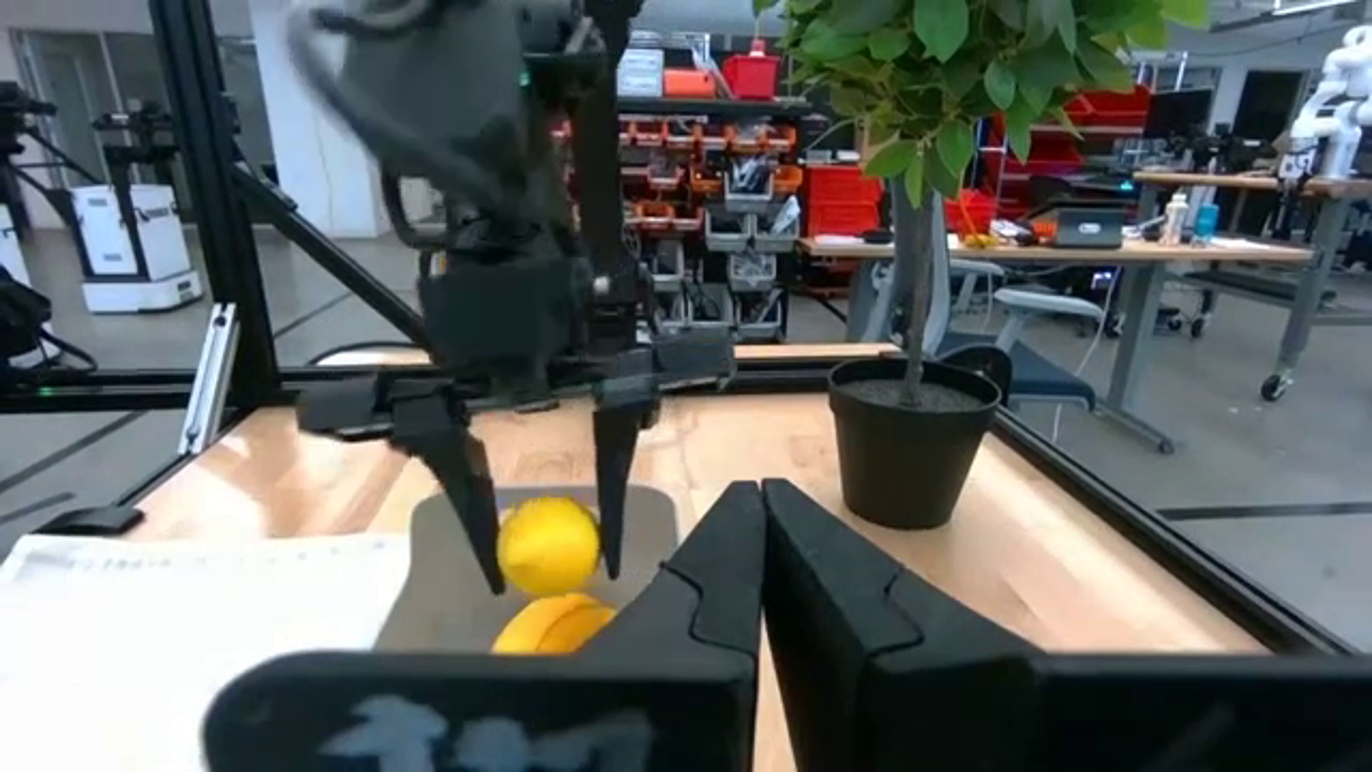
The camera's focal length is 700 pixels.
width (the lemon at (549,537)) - 1.6 inches
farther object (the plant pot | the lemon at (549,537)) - The plant pot
